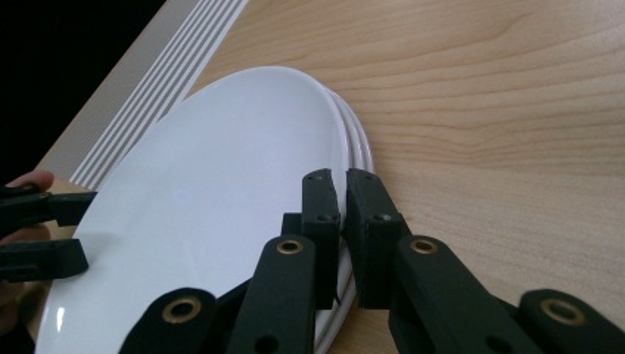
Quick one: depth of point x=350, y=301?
10 centimeters.
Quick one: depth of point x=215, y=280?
17 centimeters.
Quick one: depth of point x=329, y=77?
21 centimeters.
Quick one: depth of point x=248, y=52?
29 centimeters.
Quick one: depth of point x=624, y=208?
10 centimeters.
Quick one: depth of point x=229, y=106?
21 centimeters.
